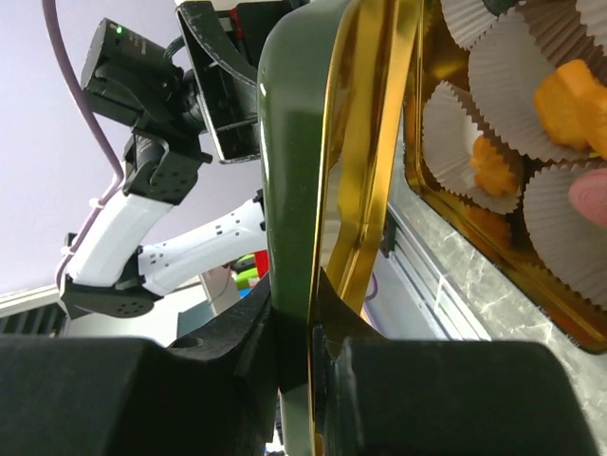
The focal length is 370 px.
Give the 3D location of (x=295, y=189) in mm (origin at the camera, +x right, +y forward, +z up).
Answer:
(-3, 84, 8)

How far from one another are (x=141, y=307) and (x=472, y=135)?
47.9 cm

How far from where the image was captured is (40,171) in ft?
2.253

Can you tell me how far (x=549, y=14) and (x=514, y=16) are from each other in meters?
0.016

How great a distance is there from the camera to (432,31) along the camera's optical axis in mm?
225

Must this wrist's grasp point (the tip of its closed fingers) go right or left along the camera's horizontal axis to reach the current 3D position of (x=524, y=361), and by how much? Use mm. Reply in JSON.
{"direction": "right", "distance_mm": 24}

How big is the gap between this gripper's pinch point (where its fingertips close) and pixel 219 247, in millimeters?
378

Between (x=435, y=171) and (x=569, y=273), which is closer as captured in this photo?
(x=569, y=273)

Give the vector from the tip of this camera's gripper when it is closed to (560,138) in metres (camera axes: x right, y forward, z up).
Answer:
(0.117, 0.015, 0.058)

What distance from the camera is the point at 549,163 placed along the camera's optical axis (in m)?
0.177

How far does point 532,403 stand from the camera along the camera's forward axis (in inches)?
1.17

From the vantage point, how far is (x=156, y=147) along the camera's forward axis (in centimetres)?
34.8

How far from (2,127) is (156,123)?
1.609 feet

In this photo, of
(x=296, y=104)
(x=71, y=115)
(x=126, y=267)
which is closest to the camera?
(x=296, y=104)

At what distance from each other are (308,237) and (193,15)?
19.7 cm

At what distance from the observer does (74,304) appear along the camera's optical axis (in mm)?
474

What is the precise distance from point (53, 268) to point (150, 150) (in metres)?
0.658

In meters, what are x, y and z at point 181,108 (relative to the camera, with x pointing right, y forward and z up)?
(-0.111, 0.319, 0.101)

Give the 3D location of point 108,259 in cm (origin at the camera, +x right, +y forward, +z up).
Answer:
(-24.5, 44.9, -4.1)

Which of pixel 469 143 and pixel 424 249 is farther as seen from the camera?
pixel 424 249

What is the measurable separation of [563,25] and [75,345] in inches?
7.55

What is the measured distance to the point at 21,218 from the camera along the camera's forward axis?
73.2 cm

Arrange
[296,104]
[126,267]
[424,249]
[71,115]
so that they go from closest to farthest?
[296,104] < [424,249] < [126,267] < [71,115]

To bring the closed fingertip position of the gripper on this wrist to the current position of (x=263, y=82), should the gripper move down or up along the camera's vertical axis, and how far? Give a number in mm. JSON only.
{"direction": "up", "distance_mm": 49}

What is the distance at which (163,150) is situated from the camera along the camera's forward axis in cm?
34.8

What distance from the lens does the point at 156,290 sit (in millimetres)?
519

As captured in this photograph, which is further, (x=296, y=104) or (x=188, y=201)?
(x=188, y=201)
